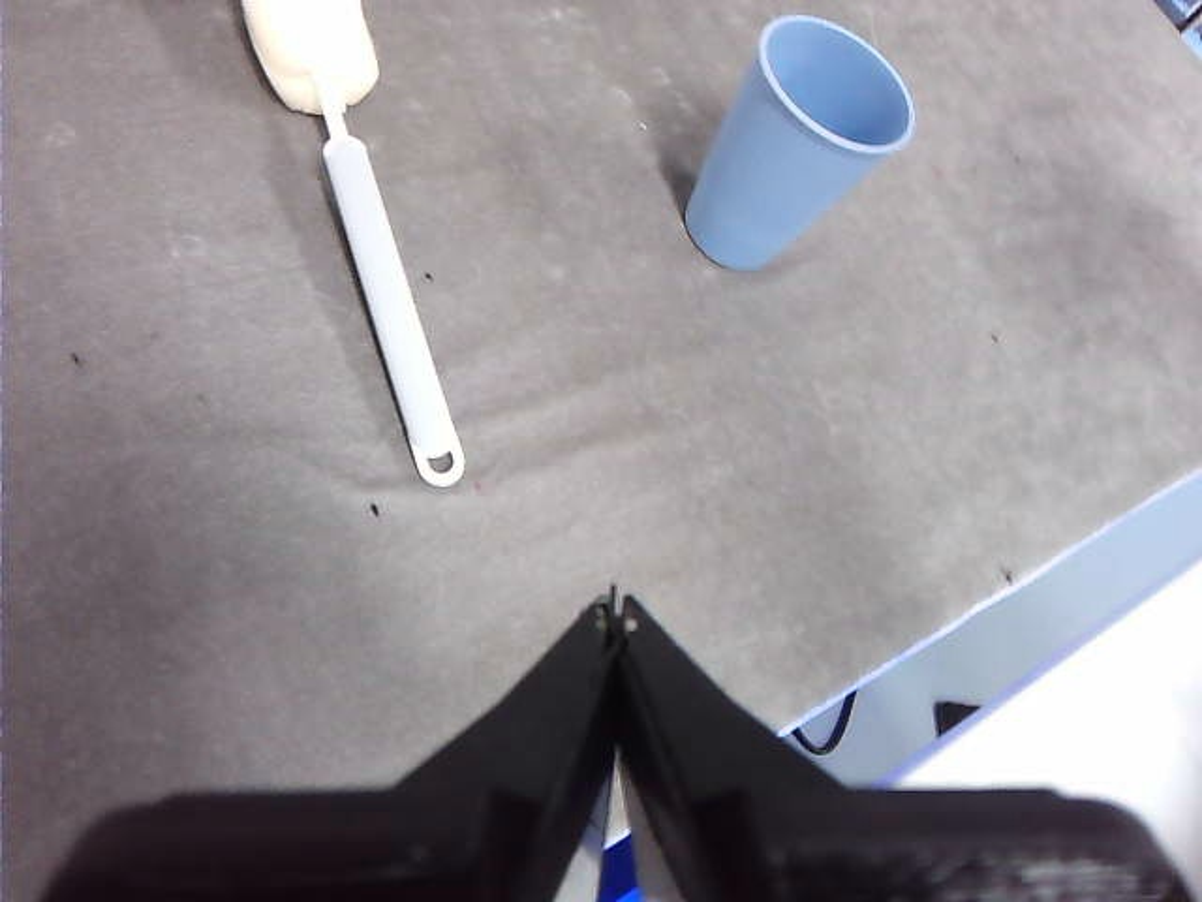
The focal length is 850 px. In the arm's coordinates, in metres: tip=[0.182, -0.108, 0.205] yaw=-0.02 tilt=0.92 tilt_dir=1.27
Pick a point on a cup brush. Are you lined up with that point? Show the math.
Cup brush: pixel (374, 265)
Where the gripper would land, going straight down: (423, 797)
Offset right in the image ≈ -0.046 m
Offset up in the image ≈ 0.210 m
Image right, in the arm's axes = (cos(yaw), sin(yaw)) = (cos(-0.02), sin(-0.02)) = (1.000, -0.020)
Image up, in the arm's axes = (-sin(yaw), cos(yaw)) = (0.020, 1.000)
Move = offset right × image right + offset up × image up = -0.046 × (1.000, -0.020) + 0.210 × (0.020, 1.000) = (-0.042, 0.211) m
Goal = tip + move = (0.182, -0.108) + (-0.042, 0.211) = (0.140, 0.103) m
Length of the move = √((-0.042)² + 0.211²) = 0.215 m
Lined up (within 0.02 m)? 0.215 ≥ 0.02, so no
